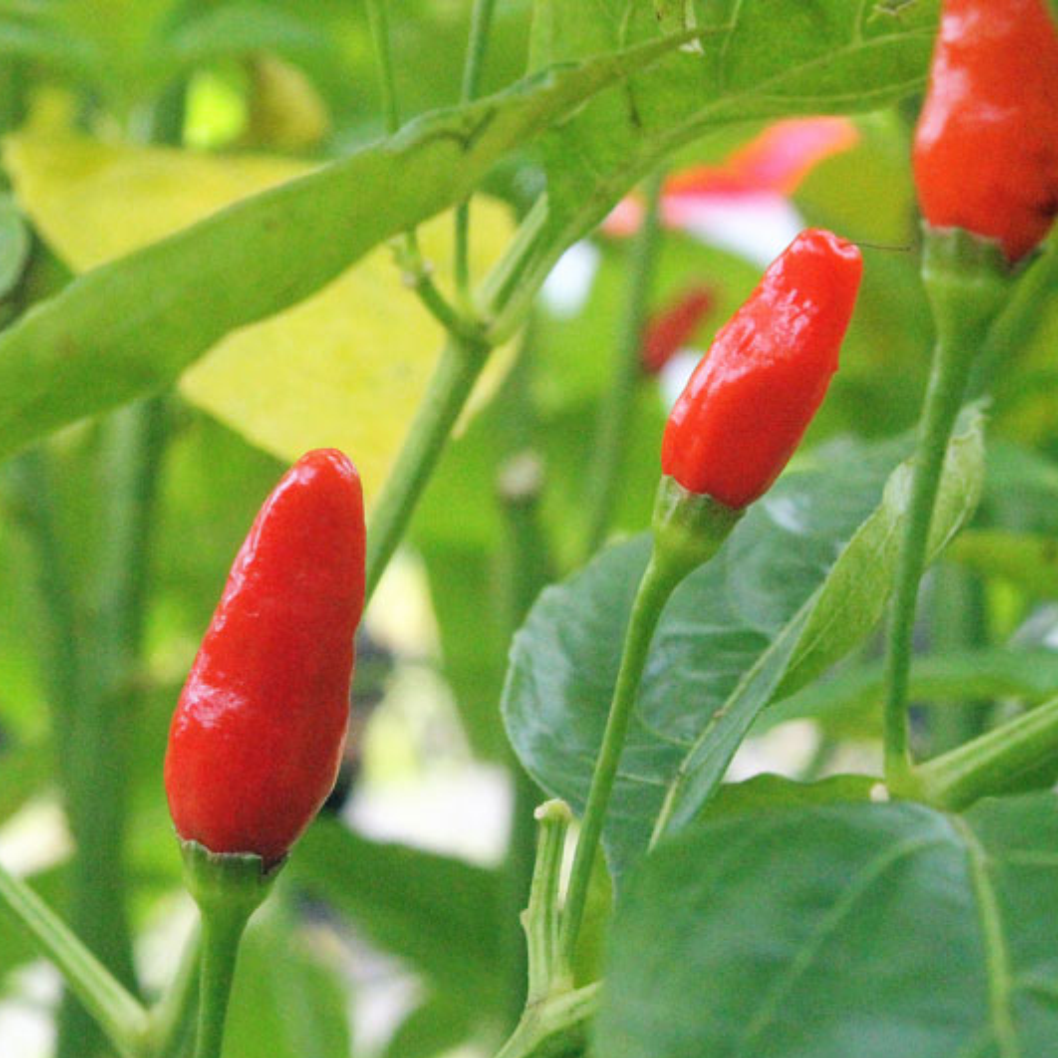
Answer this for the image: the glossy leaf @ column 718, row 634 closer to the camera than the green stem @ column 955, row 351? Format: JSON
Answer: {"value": false}
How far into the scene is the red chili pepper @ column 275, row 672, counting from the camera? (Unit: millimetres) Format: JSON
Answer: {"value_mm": 191}
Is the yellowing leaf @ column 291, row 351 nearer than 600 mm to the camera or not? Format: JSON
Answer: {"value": true}
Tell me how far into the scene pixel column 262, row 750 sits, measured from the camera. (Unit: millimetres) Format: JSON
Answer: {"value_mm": 190}
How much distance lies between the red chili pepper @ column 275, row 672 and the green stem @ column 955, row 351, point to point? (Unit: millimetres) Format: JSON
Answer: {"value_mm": 49}
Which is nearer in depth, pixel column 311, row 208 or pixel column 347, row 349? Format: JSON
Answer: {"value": "pixel column 311, row 208"}
